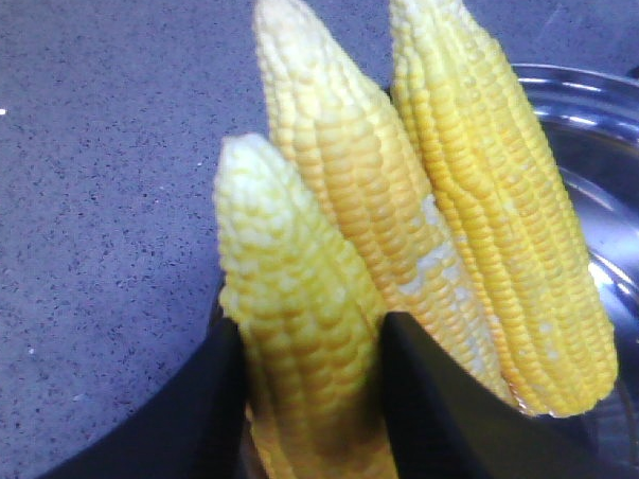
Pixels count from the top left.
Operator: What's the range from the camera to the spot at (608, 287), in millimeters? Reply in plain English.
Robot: From the viewpoint of this photo, the spot at (608, 287) is 254 millimeters away.
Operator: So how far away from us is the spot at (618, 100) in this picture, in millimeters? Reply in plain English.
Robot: From the viewpoint of this photo, the spot at (618, 100) is 209 millimeters away.
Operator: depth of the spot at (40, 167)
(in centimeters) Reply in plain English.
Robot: The spot at (40, 167) lies at roughly 32.4 centimeters from the camera.
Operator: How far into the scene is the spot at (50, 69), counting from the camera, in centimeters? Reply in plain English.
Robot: Measured from the camera, the spot at (50, 69) is 35.7 centimeters away.
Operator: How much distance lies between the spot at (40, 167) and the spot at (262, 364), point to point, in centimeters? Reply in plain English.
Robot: The real-world distance between the spot at (40, 167) and the spot at (262, 364) is approximately 27.6 centimeters.
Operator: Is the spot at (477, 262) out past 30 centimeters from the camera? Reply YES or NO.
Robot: NO
